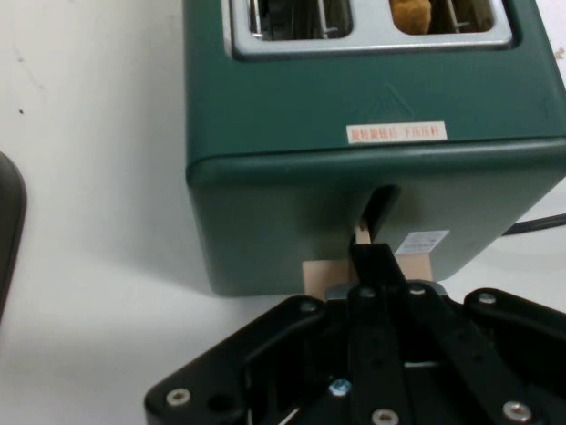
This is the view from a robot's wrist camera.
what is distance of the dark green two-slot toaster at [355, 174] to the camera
167mm

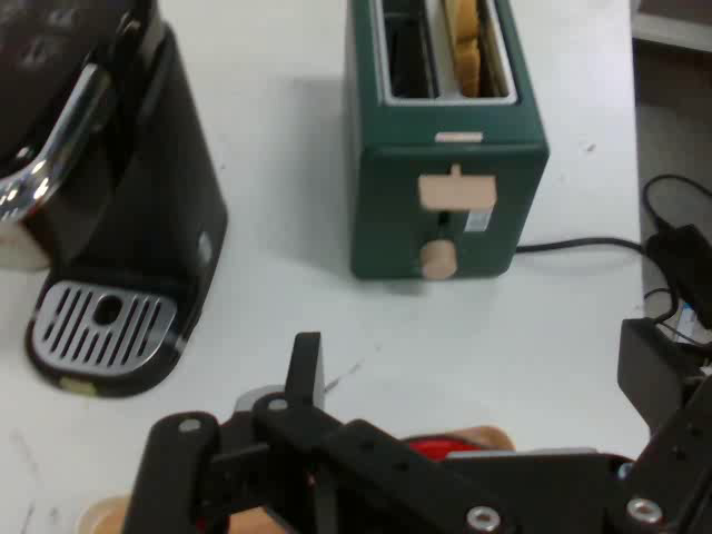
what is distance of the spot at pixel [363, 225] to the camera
495mm

